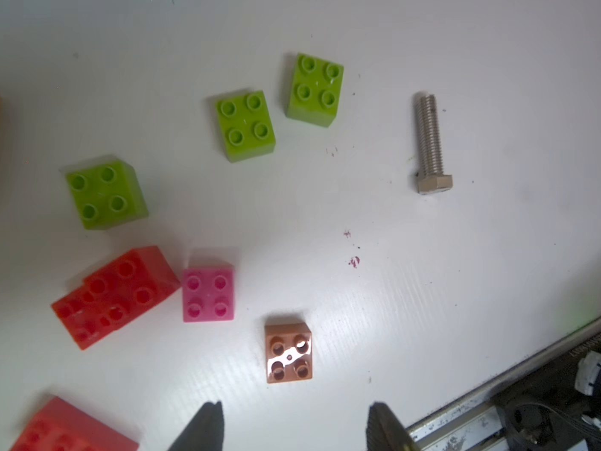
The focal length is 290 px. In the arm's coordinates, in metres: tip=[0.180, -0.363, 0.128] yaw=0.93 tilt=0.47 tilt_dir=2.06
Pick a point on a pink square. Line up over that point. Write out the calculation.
Pink square: pixel (209, 295)
Where the gripper would land: (263, 325)
Gap right in the image ~ -0.035 m
Gap up in the image ~ 0.024 m
Image right, in the arm's axes = (cos(yaw), sin(yaw)) = (cos(0.93), sin(0.93)) = (0.598, 0.802)
Image up, in the arm's axes = (-sin(yaw), cos(yaw)) = (-0.802, 0.598)
Move = gap right * image right + gap up * image up = -0.035 * (0.598, 0.802) + 0.024 * (-0.802, 0.598) = (-0.040, -0.014) m
New position = tip + move = (0.180, -0.363) + (-0.040, -0.014) = (0.140, -0.377) m
Length of the move = sqrt((-0.040)**2 + (-0.014)**2) = 0.042 m
Lined up before moving (within 0.02 m)? 0.042 >= 0.02, so no
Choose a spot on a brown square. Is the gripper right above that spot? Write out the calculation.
Brown square: pixel (287, 353)
Where the gripper would land: (263, 325)
Gap right in the image ~ 0.015 m
Gap up in the image ~ -0.015 m
Image right, in the arm's axes = (cos(yaw), sin(yaw)) = (cos(0.93), sin(0.93)) = (0.598, 0.802)
Image up, in the arm's axes = (-sin(yaw), cos(yaw)) = (-0.802, 0.598)
Move = gap right * image right + gap up * image up = 0.015 * (0.598, 0.802) + (-0.015) * (-0.802, 0.598) = (0.021, 0.003) m
New position = tip + move = (0.180, -0.363) + (0.021, 0.003) = (0.201, -0.360) m
Length of the move = sqrt(0.021**2 + 0.003**2) = 0.021 m
Lined up (within 0.02 m)? 0.021 >= 0.02, so no
